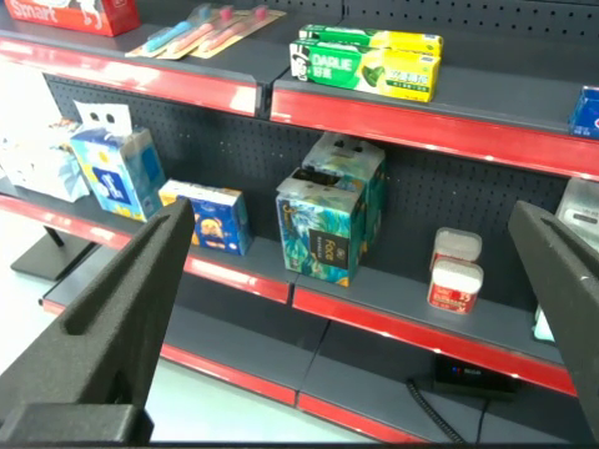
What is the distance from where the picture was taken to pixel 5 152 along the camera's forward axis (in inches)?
37.15

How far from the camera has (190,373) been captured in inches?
41.56

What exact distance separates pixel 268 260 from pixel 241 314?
365 millimetres

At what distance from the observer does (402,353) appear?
100.9 centimetres

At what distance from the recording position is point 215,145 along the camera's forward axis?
967 mm

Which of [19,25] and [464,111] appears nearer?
[464,111]

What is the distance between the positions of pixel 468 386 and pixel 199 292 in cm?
74.3

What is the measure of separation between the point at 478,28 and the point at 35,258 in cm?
144.3

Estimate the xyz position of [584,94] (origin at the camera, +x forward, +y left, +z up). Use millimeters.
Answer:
(398, -291, 133)

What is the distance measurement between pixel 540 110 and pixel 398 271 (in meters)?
0.407

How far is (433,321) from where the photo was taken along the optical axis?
27.09 inches

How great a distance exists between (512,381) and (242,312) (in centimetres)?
68.9

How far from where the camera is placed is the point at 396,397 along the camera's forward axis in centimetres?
92.7

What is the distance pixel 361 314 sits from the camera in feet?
2.333

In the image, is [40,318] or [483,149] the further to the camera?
[40,318]

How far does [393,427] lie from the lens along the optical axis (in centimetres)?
87.6

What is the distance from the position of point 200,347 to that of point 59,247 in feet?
2.383

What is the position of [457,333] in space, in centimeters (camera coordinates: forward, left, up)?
(66.7, -26.7, -18.4)

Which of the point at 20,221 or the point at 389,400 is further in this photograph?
the point at 20,221

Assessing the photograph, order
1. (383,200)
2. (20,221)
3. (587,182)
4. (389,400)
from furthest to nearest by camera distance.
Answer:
(20,221)
(389,400)
(383,200)
(587,182)

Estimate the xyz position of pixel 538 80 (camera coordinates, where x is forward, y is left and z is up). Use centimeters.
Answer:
(49.9, -30.4, 18.3)

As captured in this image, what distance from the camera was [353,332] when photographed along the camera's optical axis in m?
1.060

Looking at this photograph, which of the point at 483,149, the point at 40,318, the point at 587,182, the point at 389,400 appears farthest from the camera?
the point at 40,318
